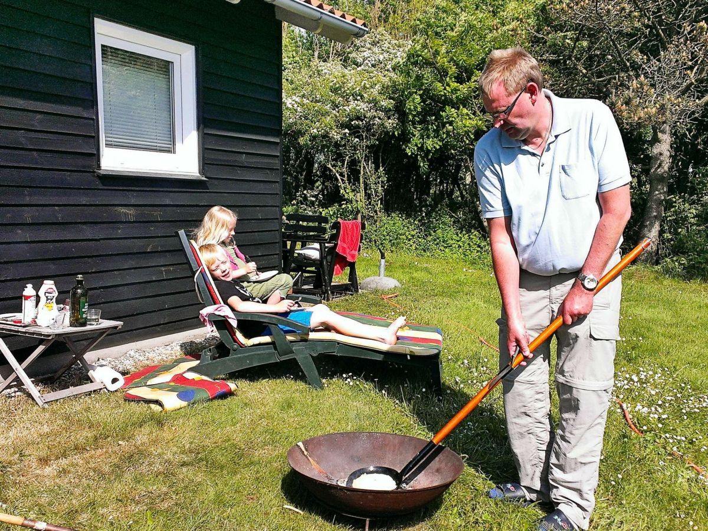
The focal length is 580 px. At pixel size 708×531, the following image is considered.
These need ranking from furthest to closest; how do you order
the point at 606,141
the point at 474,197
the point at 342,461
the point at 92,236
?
the point at 474,197 → the point at 92,236 → the point at 342,461 → the point at 606,141

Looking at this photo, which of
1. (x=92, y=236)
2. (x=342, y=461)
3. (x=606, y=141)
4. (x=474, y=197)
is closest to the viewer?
(x=606, y=141)

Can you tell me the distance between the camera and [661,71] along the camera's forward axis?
31.8 ft

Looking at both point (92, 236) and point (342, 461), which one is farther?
point (92, 236)

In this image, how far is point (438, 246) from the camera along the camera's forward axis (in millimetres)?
12711

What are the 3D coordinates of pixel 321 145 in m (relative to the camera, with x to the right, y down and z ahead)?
(-0.77, -2.84, 13.62)

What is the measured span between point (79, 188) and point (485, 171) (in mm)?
3616

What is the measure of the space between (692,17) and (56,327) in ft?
35.8

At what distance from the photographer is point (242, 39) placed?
6.14 metres

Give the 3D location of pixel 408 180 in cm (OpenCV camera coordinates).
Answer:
(132, -207, 1398)

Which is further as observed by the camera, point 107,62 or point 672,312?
point 672,312

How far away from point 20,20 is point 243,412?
133 inches

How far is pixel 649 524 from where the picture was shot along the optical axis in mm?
2590

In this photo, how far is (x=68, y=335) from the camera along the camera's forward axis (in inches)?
163

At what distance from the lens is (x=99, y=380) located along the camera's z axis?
410cm

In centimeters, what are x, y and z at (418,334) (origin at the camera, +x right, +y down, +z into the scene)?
(52, 55, 461)

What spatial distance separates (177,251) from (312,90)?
379 inches

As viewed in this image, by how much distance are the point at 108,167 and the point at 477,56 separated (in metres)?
8.87

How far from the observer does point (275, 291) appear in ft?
16.1

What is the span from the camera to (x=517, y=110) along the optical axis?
2344 mm

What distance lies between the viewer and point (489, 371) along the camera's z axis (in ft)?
15.0

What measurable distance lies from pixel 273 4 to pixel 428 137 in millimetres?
7173
